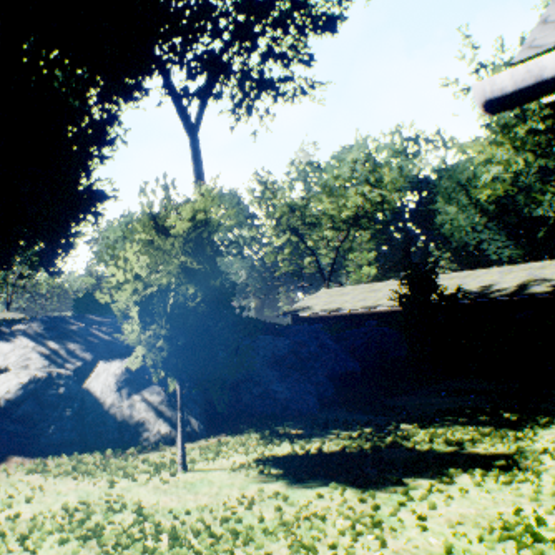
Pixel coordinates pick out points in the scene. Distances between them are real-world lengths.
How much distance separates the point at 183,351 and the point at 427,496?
13.7 ft

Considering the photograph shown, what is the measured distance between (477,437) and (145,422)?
21.7ft

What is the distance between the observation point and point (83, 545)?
18.1 feet

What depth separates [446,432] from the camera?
1180 centimetres

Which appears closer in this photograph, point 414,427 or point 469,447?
point 469,447

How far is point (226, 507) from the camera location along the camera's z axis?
22.4 feet

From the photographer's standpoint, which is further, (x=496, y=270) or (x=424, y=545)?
(x=496, y=270)

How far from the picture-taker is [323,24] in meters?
22.6

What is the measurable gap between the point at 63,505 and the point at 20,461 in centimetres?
342

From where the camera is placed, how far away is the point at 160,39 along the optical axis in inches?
1084

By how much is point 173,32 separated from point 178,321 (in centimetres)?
2260

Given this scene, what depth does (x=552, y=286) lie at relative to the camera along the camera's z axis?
32.9m

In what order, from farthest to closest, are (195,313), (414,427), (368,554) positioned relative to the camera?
(414,427), (195,313), (368,554)

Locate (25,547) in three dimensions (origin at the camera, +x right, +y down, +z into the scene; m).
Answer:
(-2.82, 3.04, 5.44)

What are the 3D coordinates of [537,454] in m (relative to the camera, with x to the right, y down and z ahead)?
(4.00, 2.85, 9.30)

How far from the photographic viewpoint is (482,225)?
83.4m

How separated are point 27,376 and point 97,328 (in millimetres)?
3061

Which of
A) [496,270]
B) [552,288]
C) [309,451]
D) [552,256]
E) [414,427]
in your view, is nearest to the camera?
[309,451]

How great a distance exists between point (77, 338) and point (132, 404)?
8.29 feet

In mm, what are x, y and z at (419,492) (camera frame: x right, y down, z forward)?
(1854, 2964, 7673)

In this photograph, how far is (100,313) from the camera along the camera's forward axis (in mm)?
18694

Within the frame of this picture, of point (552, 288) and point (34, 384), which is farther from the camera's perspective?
point (552, 288)

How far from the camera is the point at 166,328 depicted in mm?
8078
